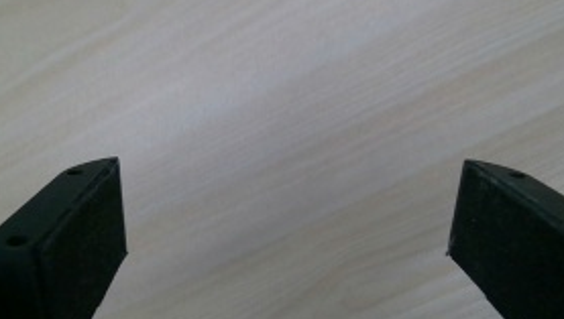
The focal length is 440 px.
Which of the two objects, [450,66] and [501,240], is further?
[450,66]

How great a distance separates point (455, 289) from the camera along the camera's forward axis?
0.551ft

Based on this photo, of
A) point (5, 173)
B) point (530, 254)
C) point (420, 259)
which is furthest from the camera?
point (5, 173)

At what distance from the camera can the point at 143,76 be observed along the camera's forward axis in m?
0.198

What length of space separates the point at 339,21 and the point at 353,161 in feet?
0.200

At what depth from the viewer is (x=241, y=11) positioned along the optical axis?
0.651 ft

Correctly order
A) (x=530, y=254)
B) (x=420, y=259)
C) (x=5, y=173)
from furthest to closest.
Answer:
1. (x=5, y=173)
2. (x=420, y=259)
3. (x=530, y=254)

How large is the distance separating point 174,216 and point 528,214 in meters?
0.135

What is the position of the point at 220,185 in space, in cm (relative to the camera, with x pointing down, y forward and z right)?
(1.1, 18.5, -2.6)

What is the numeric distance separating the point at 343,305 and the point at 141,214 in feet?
0.301

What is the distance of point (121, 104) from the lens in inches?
7.73

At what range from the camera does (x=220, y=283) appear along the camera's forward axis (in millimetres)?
177

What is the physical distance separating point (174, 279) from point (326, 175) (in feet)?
0.251

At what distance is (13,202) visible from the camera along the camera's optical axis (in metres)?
0.193

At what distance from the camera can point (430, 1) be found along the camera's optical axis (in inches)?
7.49

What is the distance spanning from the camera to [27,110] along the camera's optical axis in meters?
0.201

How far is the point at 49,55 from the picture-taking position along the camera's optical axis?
0.672ft

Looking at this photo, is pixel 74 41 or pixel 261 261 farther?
pixel 74 41

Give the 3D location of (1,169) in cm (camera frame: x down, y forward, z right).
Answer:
(0.5, 19.7, -13.0)

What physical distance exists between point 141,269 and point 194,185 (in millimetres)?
42

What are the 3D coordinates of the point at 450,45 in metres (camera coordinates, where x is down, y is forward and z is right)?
(-0.046, 0.186, 0.068)

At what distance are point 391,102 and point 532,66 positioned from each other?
56 mm

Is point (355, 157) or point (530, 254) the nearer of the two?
point (530, 254)
